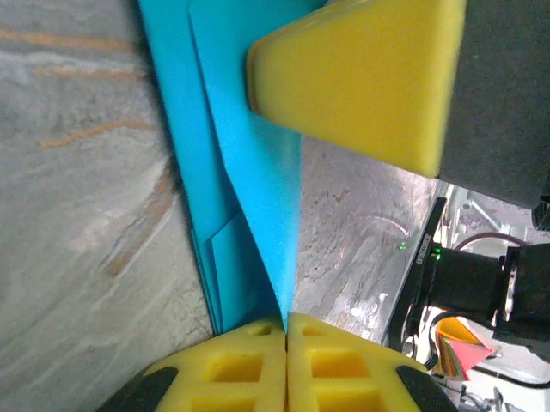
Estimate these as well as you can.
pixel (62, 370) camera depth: 5.1 cm
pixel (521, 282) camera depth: 27.9 cm
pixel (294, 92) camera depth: 6.6 cm
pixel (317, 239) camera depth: 12.4 cm
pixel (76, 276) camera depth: 5.1 cm
